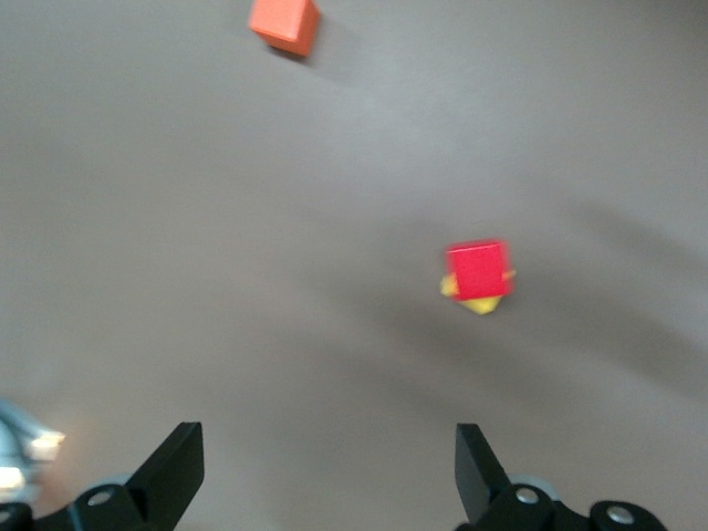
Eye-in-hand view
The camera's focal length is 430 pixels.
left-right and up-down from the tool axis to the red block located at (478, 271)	12.0cm right, 4.1cm up.
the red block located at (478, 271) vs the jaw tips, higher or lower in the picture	Higher.
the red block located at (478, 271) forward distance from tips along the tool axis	23.1cm.
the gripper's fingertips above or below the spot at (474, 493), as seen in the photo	Above.
